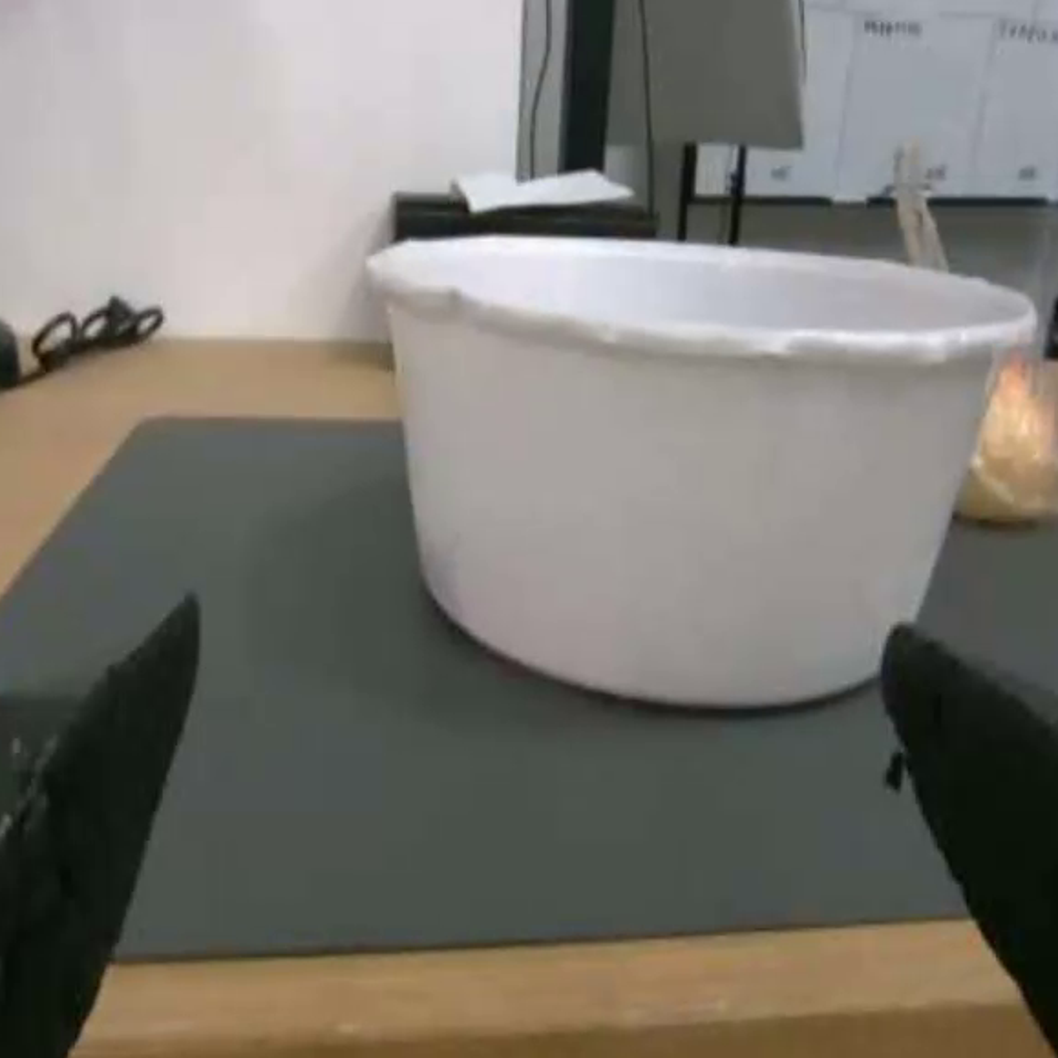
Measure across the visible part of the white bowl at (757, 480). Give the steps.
Physical size ≈ 17.9 cm
Opposite edges: (406, 448), (954, 498)
Apparent size = √((954 − 406)² + (498 − 448)²) = 550 px
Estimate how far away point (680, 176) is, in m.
2.612
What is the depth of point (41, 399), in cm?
58.9
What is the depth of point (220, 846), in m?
0.227
